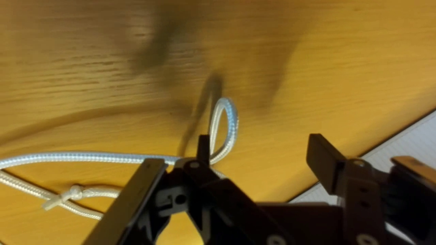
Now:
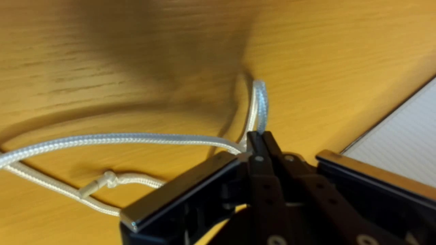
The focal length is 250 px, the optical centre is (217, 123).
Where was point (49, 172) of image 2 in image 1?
[31, 181]
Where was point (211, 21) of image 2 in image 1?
[174, 69]
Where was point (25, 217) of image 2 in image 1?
[11, 214]
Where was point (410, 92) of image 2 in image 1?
[399, 129]
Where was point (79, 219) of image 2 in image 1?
[61, 219]
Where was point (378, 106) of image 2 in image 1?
[362, 140]
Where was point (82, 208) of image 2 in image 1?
[63, 210]
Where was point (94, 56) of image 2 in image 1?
[66, 95]
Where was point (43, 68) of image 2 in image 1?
[21, 103]
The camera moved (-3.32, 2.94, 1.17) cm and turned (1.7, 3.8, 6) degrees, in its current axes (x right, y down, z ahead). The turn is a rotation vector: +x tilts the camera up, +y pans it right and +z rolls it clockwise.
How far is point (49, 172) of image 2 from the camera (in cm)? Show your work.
In image 1: (31, 181)
Lens distortion: small
With the camera's turn undone = (31, 181) rotated by (-1.7, -3.8, -6) degrees = (10, 214)
Disparity in y = 214 − 172 = 42 px
Pixels from centre = 214 − 123 = 91 px
Depth = (focal length × move down − pixels from centre × move ahead) / disparity = (250 × 2.94 − 91 × 1.17) / 42 = (735 − 106.47) / 42 = 628.53 / 42 = 15.0 cm
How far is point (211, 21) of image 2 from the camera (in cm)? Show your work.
In image 1: (174, 69)
Lens distortion: small
With the camera's turn undone = (174, 69) rotated by (-1.7, -3.8, -6) degrees = (152, 82)
Disparity in y = 82 − 21 = 61 px
Pixels from centre = 82 − 123 = -41 px
Depth = (focal length × move down − pixels from centre × move ahead) / disparity = (250 × 2.94 − (-41) × 1.17) / 61 = (735 − (-47.97)) / 61 = 782.97 / 61 = 12.8 cm
